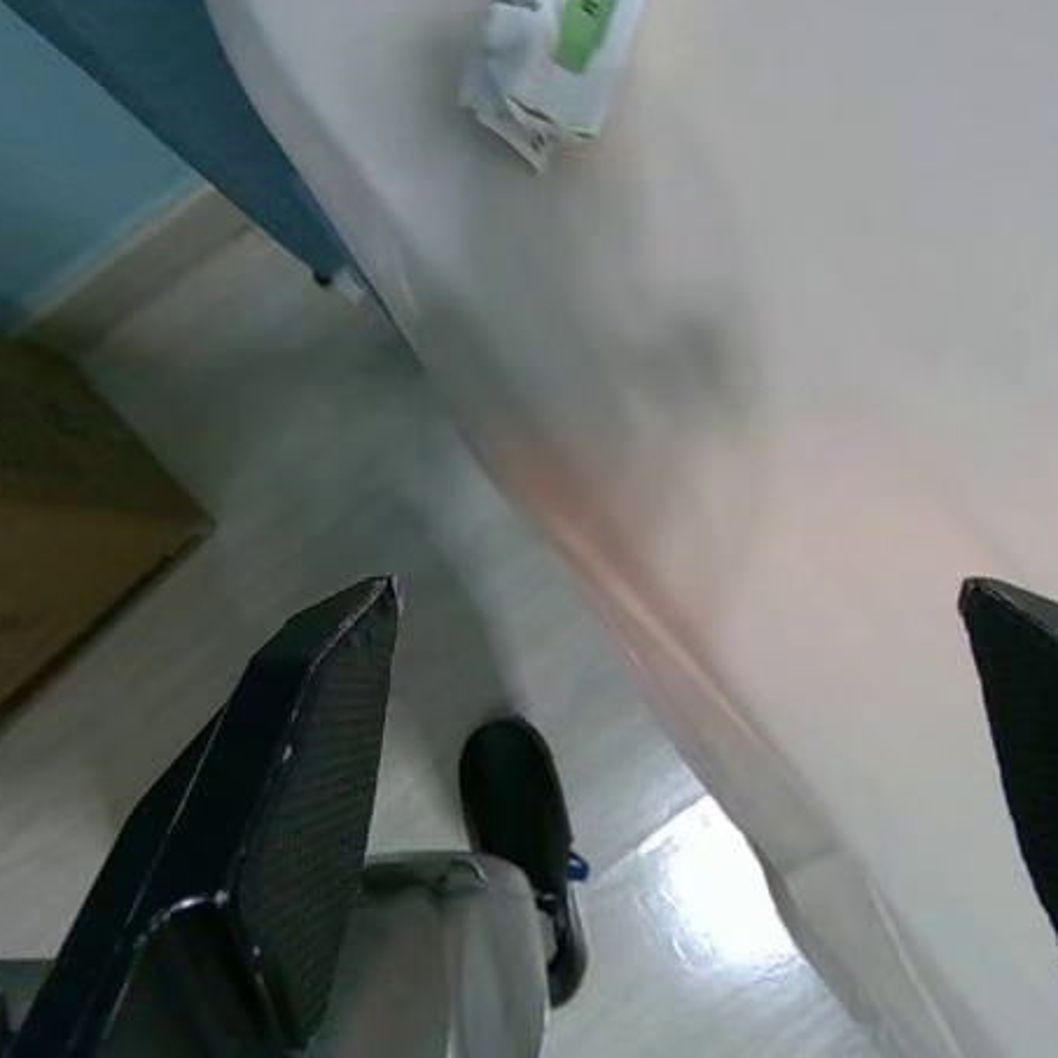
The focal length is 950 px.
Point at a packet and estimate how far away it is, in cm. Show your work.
Position in the image: (552, 33)
Endpoints: (487, 20), (623, 62)
Size in the image = √((623 − 487)² + (62 − 20)²) = 142 px
Real size ≈ 4.3 cm
Distance = focal length × real size ÷ size in the image = 950 × 4.3 ÷ 142 = 28.8 cm
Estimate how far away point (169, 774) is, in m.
0.07
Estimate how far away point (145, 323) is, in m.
0.79
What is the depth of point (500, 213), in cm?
29.3
